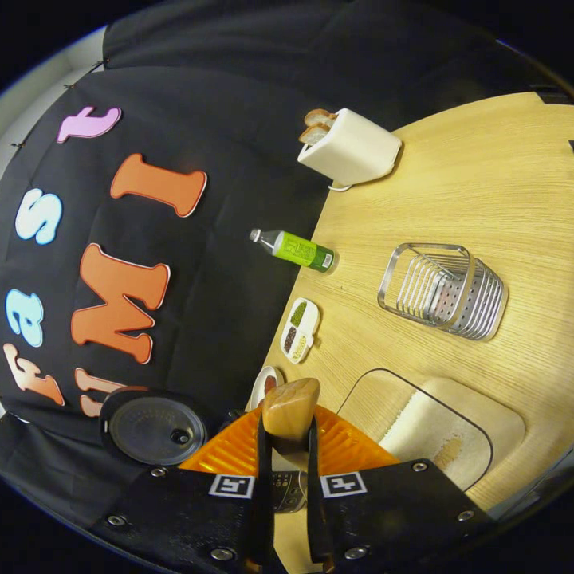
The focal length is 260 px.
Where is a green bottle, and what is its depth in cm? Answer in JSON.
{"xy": [287, 245], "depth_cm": 54.3}
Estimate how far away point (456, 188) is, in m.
0.28
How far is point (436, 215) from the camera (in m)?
0.32
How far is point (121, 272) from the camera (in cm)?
69.4
